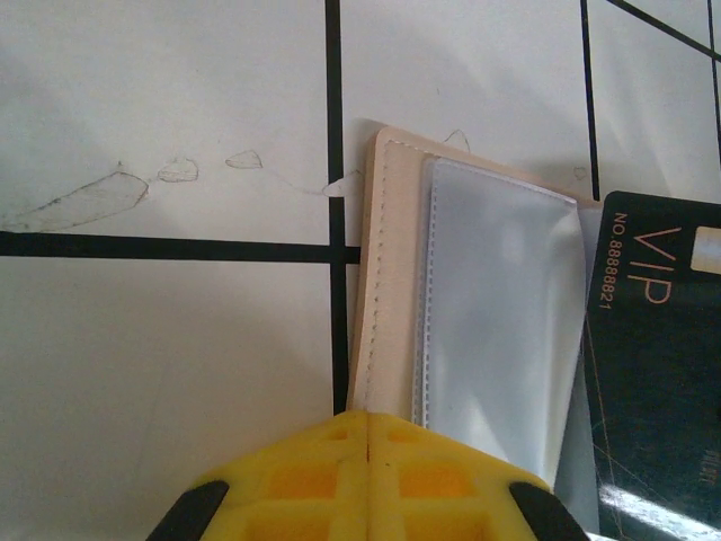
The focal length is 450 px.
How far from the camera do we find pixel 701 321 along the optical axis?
4.13 inches

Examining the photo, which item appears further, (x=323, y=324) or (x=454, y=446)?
(x=323, y=324)

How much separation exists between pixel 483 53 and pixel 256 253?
0.296 feet

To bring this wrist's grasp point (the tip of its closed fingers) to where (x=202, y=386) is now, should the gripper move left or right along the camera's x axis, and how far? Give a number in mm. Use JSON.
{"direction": "left", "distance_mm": 31}

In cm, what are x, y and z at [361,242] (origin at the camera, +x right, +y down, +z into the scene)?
(0.1, -0.7, 10.2)

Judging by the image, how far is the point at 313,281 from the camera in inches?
3.76

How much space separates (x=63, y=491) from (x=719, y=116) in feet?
0.897

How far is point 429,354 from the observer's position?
0.329 ft

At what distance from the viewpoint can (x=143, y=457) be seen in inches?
3.03

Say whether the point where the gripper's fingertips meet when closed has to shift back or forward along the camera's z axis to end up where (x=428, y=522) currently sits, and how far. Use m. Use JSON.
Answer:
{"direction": "back", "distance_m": 0.035}

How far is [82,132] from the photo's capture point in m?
0.076

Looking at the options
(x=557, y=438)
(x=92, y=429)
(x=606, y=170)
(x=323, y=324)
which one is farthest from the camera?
(x=606, y=170)

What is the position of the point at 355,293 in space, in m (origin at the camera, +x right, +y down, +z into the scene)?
(-0.001, 0.005, 0.100)

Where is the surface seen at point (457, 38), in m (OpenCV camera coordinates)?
(0.028, -0.065, 0.123)

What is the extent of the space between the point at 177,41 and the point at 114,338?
57mm

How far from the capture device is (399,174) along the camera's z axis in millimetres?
102

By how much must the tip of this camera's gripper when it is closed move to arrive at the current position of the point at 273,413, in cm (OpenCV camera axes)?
(-1.8, -0.6, -0.5)

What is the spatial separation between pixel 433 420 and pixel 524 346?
3.2cm

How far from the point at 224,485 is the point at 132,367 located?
2.8 centimetres

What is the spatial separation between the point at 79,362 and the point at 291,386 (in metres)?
0.038

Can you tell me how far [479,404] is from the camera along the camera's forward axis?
105 mm

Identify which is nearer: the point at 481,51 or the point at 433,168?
the point at 433,168

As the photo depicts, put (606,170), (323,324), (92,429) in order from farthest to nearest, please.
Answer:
1. (606,170)
2. (323,324)
3. (92,429)

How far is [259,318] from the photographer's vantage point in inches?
3.51

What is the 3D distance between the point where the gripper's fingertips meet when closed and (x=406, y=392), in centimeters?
1.3

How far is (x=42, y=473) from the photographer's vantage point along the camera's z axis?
0.229ft

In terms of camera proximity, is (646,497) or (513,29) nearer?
(646,497)
